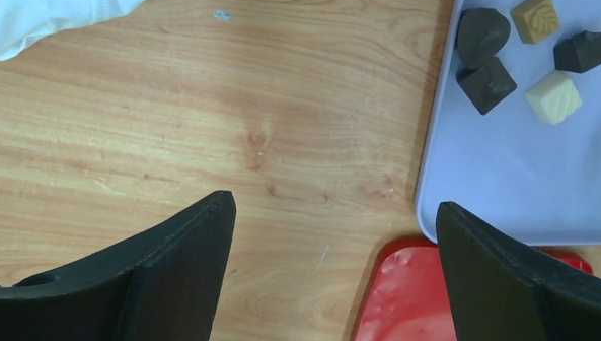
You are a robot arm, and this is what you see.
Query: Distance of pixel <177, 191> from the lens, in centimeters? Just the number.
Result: 28.1
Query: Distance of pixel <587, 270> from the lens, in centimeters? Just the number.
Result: 33.9
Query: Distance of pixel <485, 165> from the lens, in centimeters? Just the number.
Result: 29.3
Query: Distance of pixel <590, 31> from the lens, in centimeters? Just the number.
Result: 24.5
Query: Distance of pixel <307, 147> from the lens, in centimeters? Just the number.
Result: 27.6
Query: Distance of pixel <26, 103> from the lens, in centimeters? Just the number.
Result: 24.8
